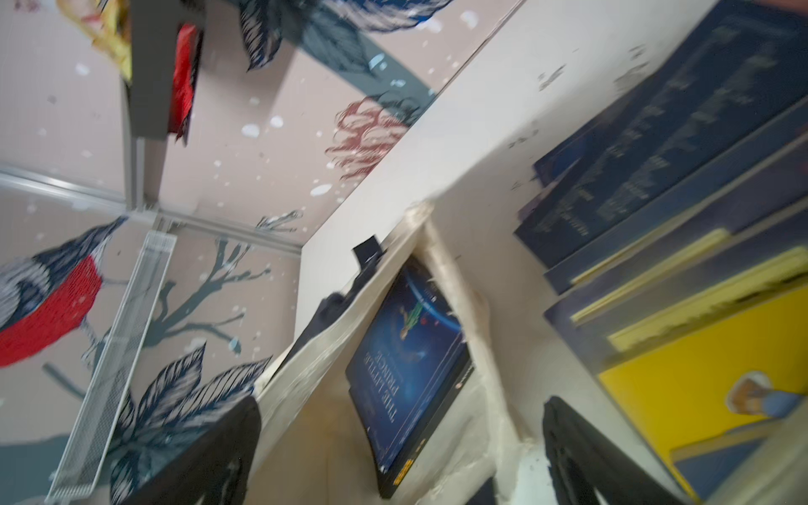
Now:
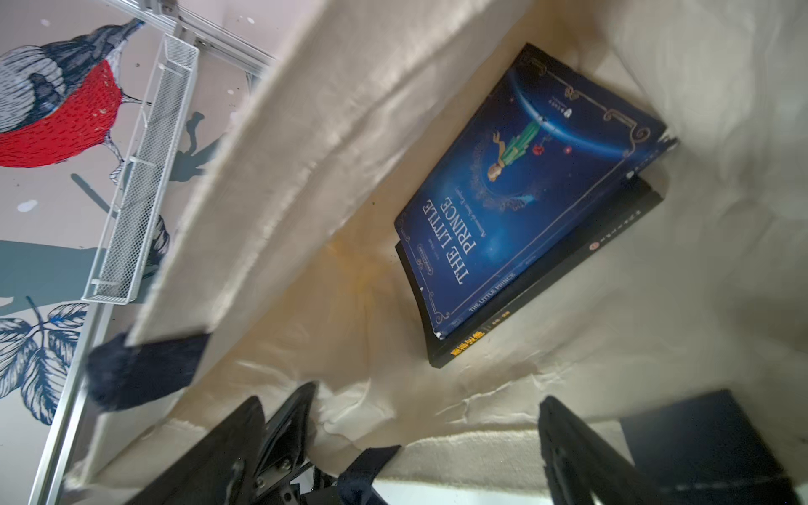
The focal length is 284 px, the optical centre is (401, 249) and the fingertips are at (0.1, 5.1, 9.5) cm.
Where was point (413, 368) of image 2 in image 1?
[367, 504]
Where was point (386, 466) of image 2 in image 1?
out of view
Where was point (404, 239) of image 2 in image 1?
[353, 386]
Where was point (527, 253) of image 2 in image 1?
[426, 394]
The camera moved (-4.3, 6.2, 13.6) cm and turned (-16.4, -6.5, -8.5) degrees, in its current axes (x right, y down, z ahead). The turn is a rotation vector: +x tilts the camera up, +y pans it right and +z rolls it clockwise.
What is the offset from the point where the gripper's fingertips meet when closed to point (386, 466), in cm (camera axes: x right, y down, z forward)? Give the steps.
Match in image 1: out of view, so can't triangulate
Depth ~ 19.4 cm
Right of the camera ~ -1.0 cm
Down from the camera ~ 13.9 cm
From the fingertips = (right, down, depth) - fingertips = (-1.0, 13.9, 19.4) - (0.1, 5.1, 9.5) = (-1.1, 8.8, 9.9) cm
Between the fingers? no
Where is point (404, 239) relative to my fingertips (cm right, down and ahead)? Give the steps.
Match in image 1: (353, 386)
Lens distortion: small, but non-square pixels can throw off triangulation
Depth ~ 33.2 cm
Right of the camera = (x - centre x) * depth / focal length = (404 - 401) * 33.2 / 284 = 0.4 cm
Down from the camera = (y - centre y) * depth / focal length = (239 - 249) * 33.2 / 284 = -1.2 cm
From the fingertips = (right, down, depth) - fingertips = (0.4, -1.2, 33.2) - (0.1, 5.1, 9.5) = (0.3, -6.3, 23.7) cm
Between the fingers? no
